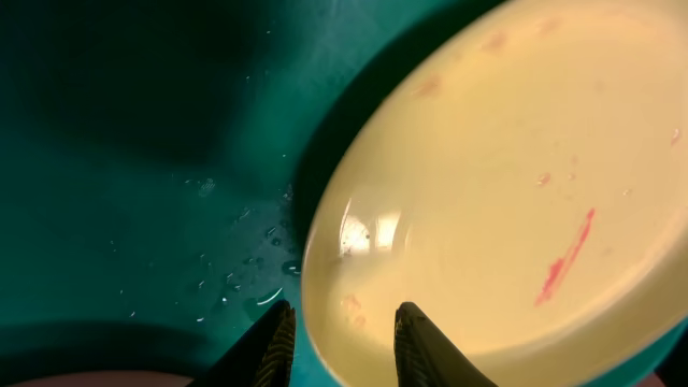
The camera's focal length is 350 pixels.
Seen from the camera, the spot at pixel 357,155 lies at a depth of 4.4 in.
Along the camera's viewing axis, the spot at pixel 356,321 is 5.5 in out.
Relative to the camera, the spot at pixel 409,114 sits at a depth of 4.3 in.
As the crow flies, the spot at pixel 356,321 to the spot at pixel 357,155 is 2.8 in.
The distance separating the spot at pixel 500,238 and the spot at pixel 409,114 is roughly 2.8 in.
Looking through the camera, the spot at pixel 316,195 is about 4.6 in away.
